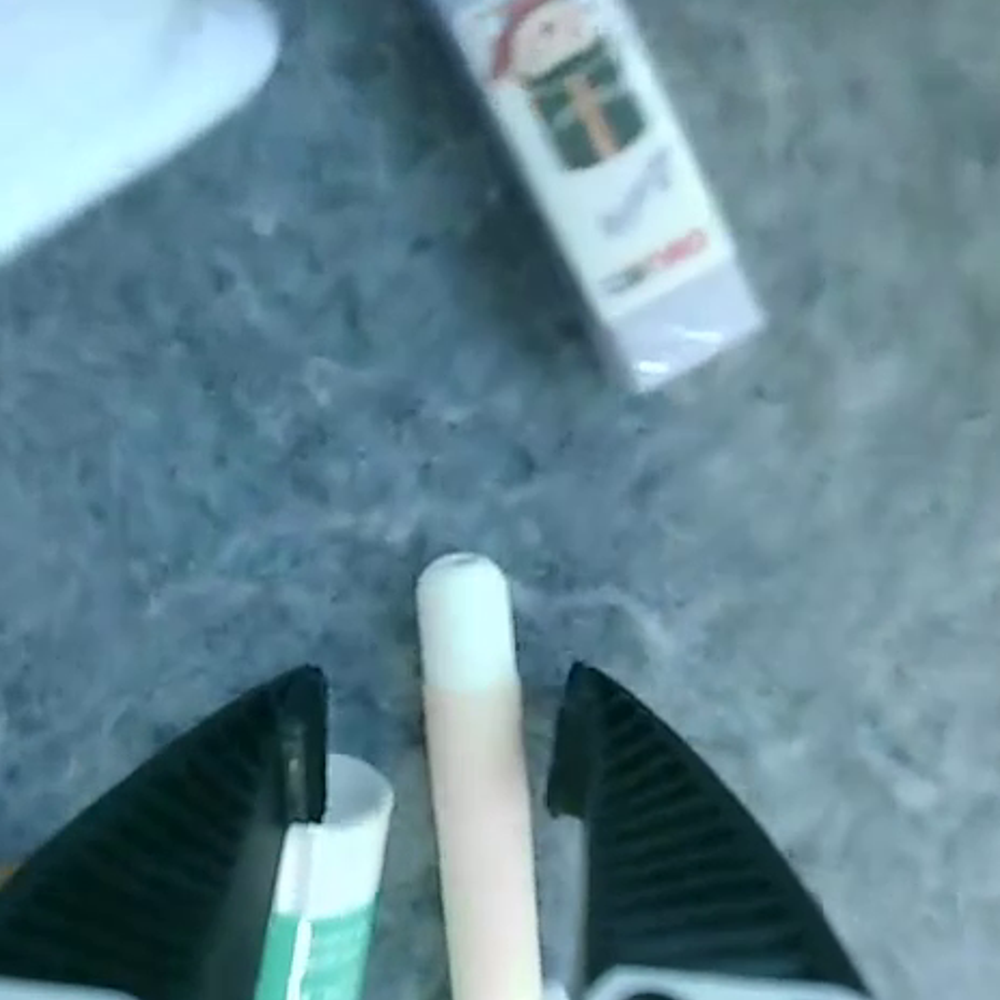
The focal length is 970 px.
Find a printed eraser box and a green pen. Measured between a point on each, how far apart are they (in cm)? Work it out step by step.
Printed eraser box: at (602, 177), depth ≈ 9.8 cm
Green pen: at (328, 912), depth ≈ 11.6 cm
Gap across the image ≈ 8.6 cm
Depth gap = 11.6 - 9.8 = 1.8 cm
Straight-line distance = √(gap across the image² + depth gap²) = √(8.6² + 1.8²) = 8.8 cm
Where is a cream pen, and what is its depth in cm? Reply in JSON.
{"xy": [473, 860], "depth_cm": 12.1}
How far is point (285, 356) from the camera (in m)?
0.12
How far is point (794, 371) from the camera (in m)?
0.12
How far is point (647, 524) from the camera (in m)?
0.12
